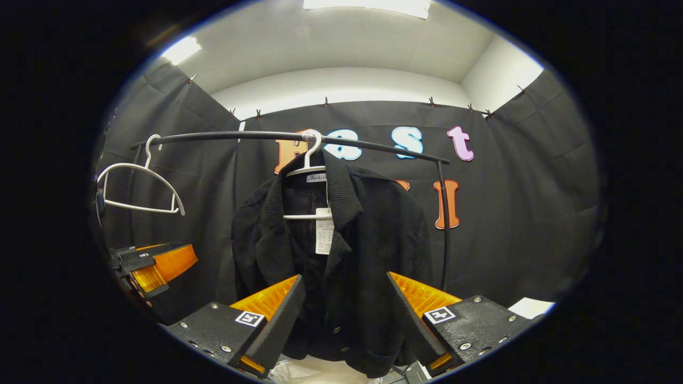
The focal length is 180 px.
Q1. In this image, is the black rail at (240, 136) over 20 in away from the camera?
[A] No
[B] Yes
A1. [A] No

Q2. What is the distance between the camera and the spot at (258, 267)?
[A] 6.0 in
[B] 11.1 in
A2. [B] 11.1 in

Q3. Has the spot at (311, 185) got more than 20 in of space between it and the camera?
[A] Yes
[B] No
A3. [B] No

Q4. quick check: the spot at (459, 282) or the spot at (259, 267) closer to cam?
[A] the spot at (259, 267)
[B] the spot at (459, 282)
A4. [A] the spot at (259, 267)

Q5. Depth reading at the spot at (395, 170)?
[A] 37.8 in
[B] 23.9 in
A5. [A] 37.8 in

